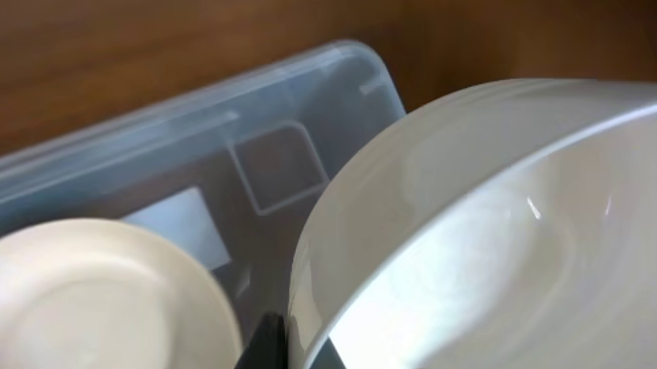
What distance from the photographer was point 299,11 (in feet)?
1.45

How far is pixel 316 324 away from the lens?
0.251 feet

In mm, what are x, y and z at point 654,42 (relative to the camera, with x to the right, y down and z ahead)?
(458, -200, 649)

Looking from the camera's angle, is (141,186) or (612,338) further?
(141,186)

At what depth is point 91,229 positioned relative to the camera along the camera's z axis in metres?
0.29

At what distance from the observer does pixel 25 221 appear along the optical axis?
0.32 m

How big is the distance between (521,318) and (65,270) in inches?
11.61

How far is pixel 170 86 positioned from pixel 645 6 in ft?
2.20

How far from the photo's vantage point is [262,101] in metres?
0.33

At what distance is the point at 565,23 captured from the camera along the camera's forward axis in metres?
0.59

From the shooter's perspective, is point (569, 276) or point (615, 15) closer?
point (569, 276)

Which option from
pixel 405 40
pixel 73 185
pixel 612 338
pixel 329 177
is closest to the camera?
pixel 612 338

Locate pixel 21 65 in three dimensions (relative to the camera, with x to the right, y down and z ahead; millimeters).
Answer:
(-252, -97, 339)

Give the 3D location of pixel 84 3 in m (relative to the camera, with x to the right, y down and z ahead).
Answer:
(-0.212, -0.158, 0.364)

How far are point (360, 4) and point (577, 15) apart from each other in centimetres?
32.1

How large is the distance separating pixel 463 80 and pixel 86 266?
424 mm

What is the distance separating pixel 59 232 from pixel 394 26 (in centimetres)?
38.3

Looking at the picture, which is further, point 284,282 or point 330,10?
point 330,10

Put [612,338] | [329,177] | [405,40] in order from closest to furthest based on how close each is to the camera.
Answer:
[612,338], [329,177], [405,40]

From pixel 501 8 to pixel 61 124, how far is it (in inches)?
19.78

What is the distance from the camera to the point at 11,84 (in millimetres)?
335

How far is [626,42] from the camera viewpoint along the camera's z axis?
2.057 ft

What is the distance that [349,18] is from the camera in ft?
1.52
